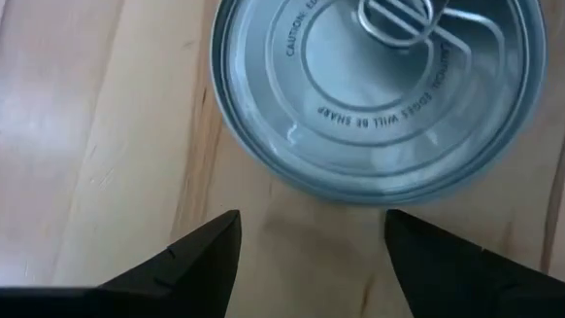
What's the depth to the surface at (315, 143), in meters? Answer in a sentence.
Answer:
The surface at (315, 143) sits 0.106 meters from the camera.
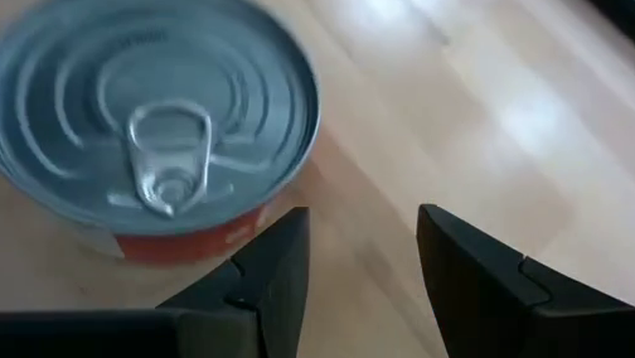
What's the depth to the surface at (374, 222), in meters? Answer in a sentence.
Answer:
The surface at (374, 222) sits 0.152 meters from the camera.
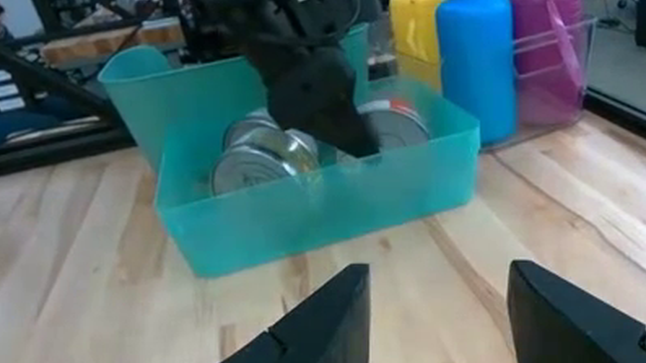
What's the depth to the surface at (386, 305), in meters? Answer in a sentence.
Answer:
The surface at (386, 305) sits 0.343 meters from the camera.
